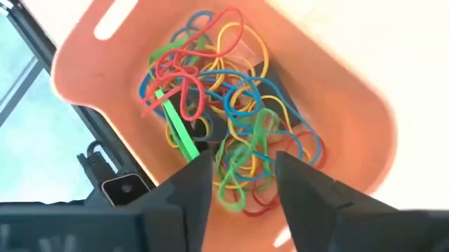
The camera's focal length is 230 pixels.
### Across and up/down, how far is the orange bin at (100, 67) from where the TCP is pointing? In cm, please. Number only. Use signs: + is right and down.
[-11.4, -3.5]

### Estimate how much forward motion is left before the fingertips come level with the orange bin. In cm, please. Number only.
10.1

